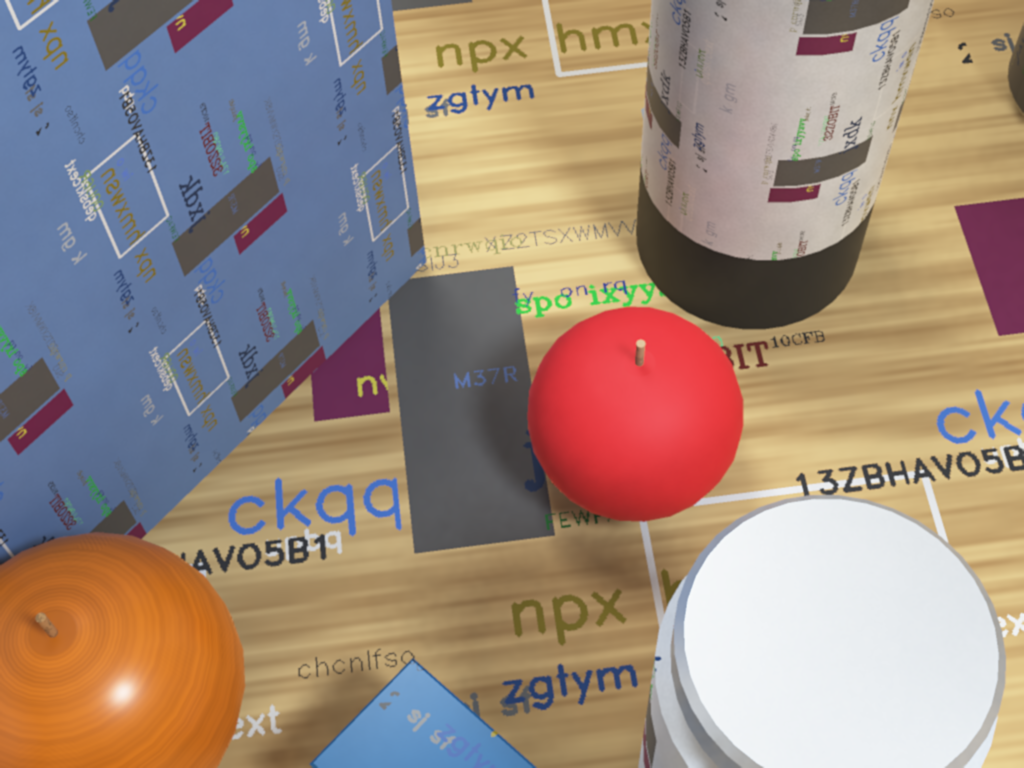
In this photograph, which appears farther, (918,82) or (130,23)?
(918,82)

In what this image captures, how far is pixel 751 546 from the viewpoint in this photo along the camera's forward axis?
1.032 feet

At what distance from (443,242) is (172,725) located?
8.07 inches

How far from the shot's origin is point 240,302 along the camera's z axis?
1.424 ft

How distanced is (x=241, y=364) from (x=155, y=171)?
97mm

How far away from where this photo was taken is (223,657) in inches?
15.47

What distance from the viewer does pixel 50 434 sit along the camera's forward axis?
396mm

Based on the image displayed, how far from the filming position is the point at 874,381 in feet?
1.60

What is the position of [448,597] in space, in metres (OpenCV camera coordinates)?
(-0.019, 0.064, 0.454)

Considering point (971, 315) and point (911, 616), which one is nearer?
point (911, 616)

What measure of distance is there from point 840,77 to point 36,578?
0.24 metres

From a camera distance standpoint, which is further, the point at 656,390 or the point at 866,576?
the point at 656,390

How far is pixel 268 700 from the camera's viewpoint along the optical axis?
0.44 meters

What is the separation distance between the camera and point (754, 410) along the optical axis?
1.585 ft

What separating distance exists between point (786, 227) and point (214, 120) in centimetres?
17.3

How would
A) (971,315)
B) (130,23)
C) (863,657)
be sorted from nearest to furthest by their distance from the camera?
(863,657), (130,23), (971,315)

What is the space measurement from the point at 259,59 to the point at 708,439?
6.30 inches

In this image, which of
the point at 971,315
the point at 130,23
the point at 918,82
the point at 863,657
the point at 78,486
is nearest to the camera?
the point at 863,657

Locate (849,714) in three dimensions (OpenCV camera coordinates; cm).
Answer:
(6.6, 6.5, 29.6)

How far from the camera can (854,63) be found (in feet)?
1.28

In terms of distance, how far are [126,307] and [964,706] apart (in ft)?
0.74

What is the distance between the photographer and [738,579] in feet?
1.02

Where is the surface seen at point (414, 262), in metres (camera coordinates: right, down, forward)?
(-0.033, -0.041, 0.508)
